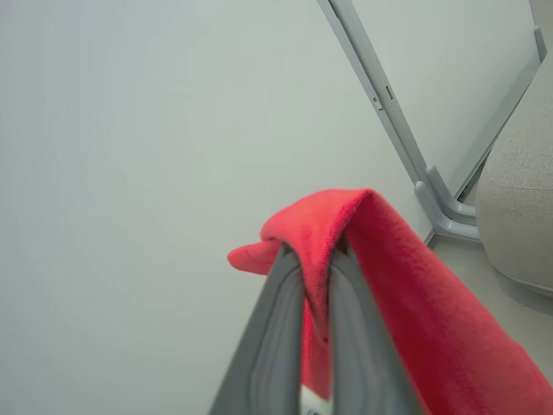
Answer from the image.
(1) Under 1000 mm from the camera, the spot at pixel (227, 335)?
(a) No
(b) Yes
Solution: (b)
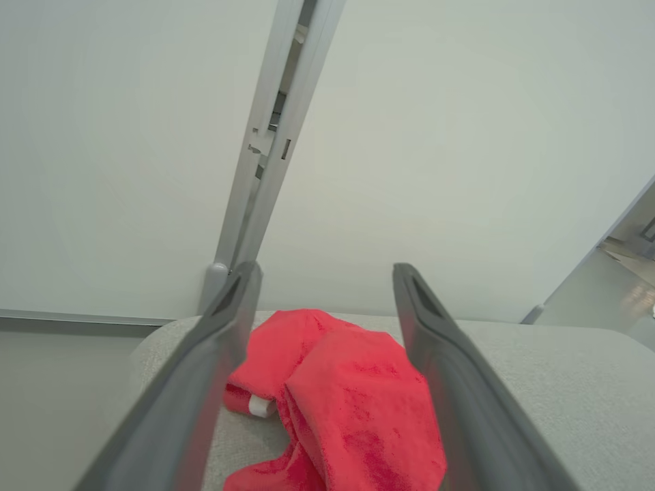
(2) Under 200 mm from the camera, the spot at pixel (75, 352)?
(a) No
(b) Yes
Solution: (a)
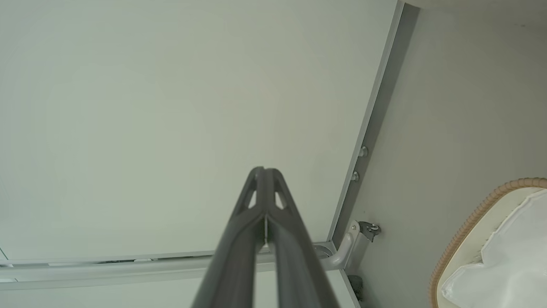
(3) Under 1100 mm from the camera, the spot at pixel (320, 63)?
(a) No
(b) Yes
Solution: (b)
